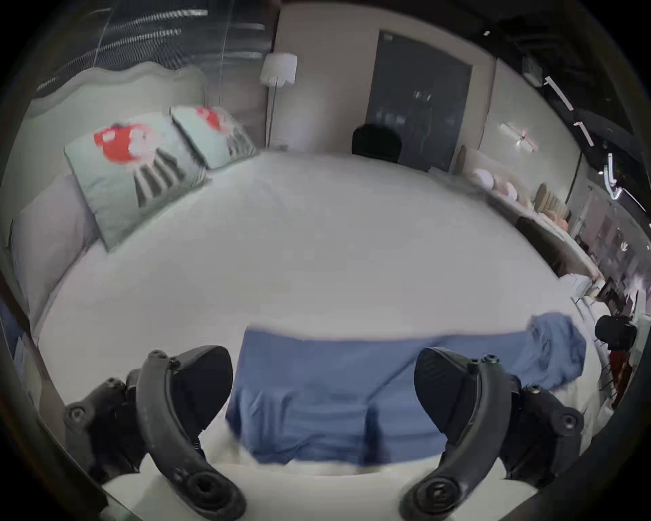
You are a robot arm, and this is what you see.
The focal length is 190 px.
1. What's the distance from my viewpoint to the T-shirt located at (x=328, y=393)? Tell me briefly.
It's about 16.1 centimeters away.
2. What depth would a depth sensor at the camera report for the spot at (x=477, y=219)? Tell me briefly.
Maybe 63.3 centimeters.
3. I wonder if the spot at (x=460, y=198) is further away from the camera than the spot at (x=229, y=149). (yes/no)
yes
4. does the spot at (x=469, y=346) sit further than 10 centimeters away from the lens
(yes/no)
yes
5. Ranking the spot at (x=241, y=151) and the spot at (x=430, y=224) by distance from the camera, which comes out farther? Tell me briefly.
I'd go with the spot at (x=241, y=151).
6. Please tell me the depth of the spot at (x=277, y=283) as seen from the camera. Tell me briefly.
Estimated at 26.5 centimeters.
